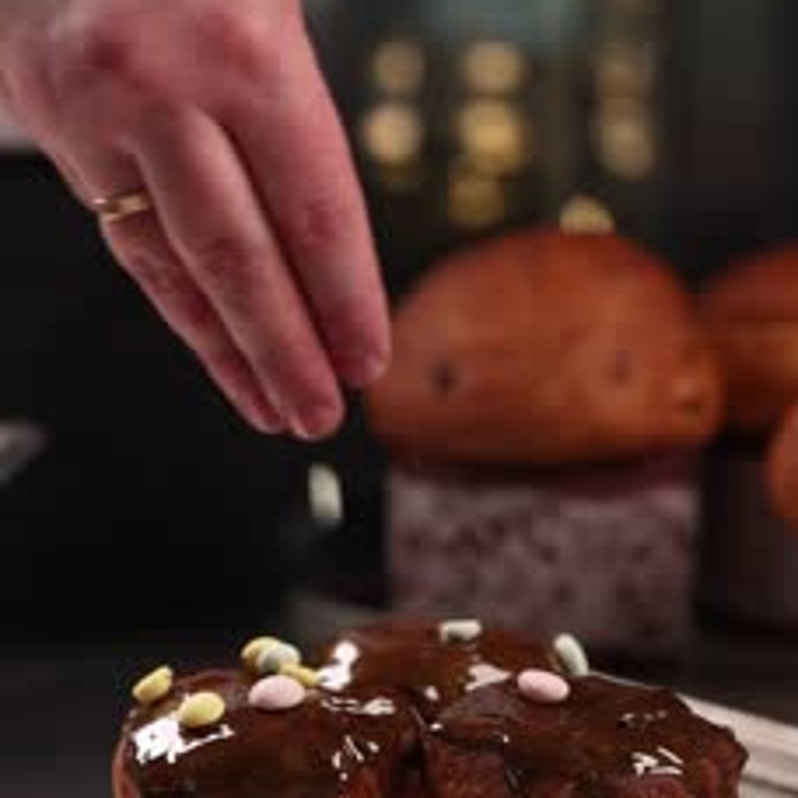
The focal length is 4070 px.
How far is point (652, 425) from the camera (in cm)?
132.6
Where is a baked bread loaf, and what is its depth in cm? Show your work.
Location: (551, 442)
Opposite edges: (533, 232), (596, 652)
Size in the image = √((596 - 533)² + (652 - 232)²) = 425 px
Physical size ≈ 13.9 cm
Depth = focal length · physical size / size in the image = 4070 · 13.9 / 425 = 133.1 cm
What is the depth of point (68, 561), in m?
1.421
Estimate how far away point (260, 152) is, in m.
1.006
